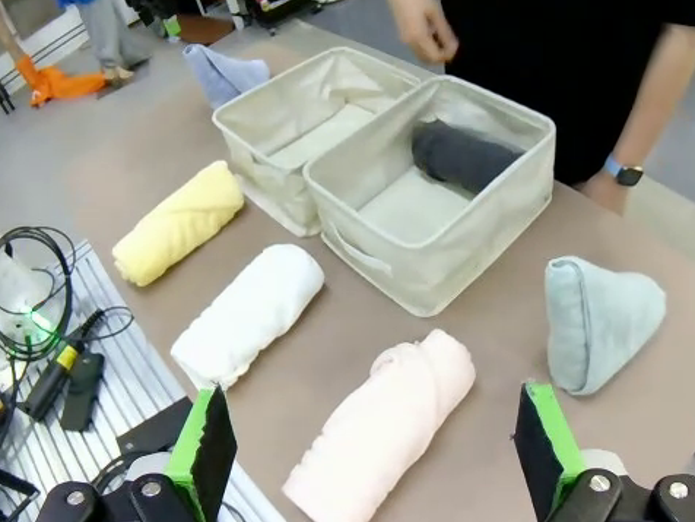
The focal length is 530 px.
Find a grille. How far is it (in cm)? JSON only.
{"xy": [126, 385], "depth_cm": 82.6}
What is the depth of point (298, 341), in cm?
66.6
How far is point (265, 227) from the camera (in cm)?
80.4
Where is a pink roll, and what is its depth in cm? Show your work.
Pixel: (383, 430)
Edges: (344, 399), (418, 459)
Size in pixels = √((418 - 344)² + (459 - 399)²) = 95 px
True size ≈ 9.8 cm
Distance = focal length × true size / size in pixels = 530 × 9.8 / 95 = 54.7 cm
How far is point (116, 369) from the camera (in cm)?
85.0
